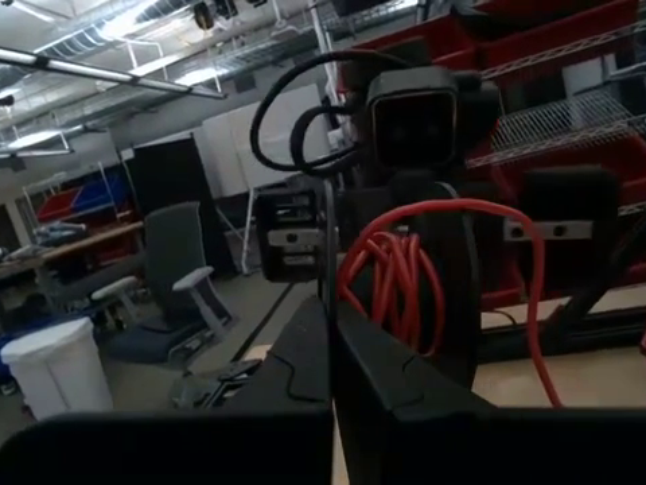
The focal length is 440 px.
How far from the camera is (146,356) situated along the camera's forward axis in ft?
6.481

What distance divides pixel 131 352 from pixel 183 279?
0.466 meters

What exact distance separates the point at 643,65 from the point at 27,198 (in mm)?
5501

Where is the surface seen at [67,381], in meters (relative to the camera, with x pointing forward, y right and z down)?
(2.165, -1.327, 0.724)

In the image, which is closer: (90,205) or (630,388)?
(630,388)

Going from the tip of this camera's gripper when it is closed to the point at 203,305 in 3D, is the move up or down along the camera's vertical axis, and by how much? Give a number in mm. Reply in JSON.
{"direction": "down", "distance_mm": 277}

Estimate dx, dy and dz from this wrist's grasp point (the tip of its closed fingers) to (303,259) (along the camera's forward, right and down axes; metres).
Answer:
(0.148, -0.016, -0.010)

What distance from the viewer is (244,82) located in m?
5.205

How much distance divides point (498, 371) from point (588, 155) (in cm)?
167.7

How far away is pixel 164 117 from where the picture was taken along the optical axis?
5.223m

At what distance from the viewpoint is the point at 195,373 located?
245.8 cm

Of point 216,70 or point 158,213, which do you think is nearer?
point 158,213

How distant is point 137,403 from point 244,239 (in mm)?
2970

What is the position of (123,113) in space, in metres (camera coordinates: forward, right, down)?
(5.166, -2.444, -1.570)

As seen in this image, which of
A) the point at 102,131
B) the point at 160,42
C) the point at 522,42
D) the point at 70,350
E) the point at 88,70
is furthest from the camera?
the point at 102,131

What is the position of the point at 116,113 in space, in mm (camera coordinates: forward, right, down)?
(5154, -2524, -1568)

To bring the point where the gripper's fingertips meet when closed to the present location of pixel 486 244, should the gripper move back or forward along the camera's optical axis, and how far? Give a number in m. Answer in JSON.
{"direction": "forward", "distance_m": 0.112}

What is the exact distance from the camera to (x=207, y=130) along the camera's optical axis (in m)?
4.987

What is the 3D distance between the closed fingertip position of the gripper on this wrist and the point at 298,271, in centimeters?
15.2

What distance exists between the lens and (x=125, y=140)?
5.218 metres

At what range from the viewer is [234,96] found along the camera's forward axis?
522.0cm

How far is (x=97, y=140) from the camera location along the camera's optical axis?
5160mm

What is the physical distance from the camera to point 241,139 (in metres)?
5.001

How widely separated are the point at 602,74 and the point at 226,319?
221.3 centimetres

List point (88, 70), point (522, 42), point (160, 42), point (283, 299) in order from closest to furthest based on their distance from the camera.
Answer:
point (522, 42) → point (283, 299) → point (88, 70) → point (160, 42)

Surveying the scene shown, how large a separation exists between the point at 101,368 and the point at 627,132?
2.784 m

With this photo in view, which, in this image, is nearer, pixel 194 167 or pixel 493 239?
pixel 493 239
